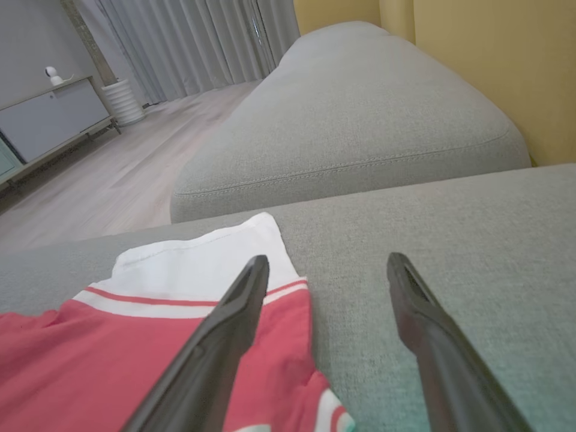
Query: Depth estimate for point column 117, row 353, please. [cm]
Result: 16.3 centimeters.
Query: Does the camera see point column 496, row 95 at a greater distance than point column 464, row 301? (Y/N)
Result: Y.
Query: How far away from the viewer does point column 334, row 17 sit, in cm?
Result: 224.4 centimeters.
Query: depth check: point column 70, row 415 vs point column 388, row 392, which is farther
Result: Point column 70, row 415.
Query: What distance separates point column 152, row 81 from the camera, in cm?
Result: 362.6 centimeters.
